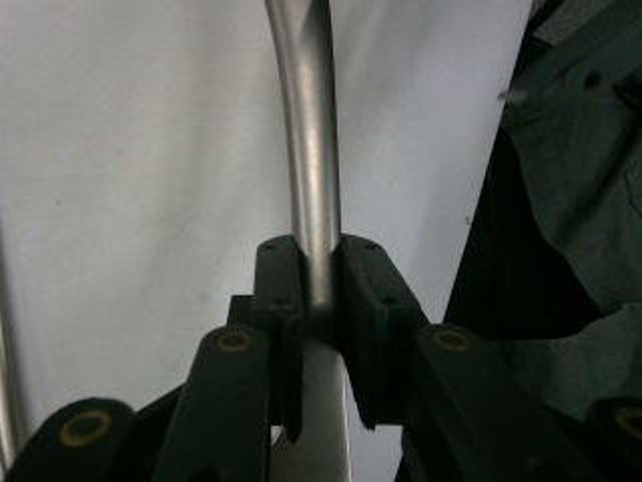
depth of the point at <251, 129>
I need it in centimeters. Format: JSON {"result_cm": 15.6}
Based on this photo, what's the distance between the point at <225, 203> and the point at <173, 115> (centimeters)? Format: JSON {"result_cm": 3.6}
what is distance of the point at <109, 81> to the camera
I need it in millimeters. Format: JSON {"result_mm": 143}
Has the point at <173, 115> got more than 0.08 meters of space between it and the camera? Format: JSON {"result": true}
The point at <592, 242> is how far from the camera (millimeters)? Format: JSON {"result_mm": 264}
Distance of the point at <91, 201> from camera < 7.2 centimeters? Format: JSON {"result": false}
